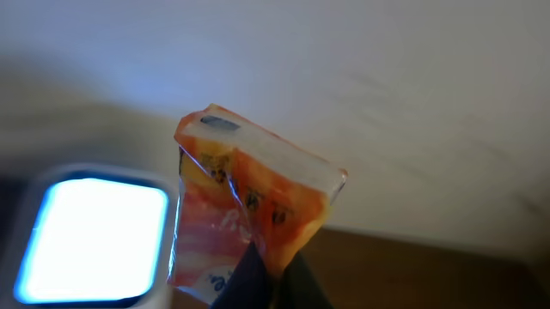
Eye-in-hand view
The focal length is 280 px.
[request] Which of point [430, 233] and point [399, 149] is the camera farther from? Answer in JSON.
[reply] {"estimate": "point [430, 233]"}
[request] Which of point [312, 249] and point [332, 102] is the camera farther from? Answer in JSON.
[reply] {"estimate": "point [312, 249]"}
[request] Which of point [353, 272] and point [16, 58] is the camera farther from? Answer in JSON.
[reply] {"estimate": "point [353, 272]"}
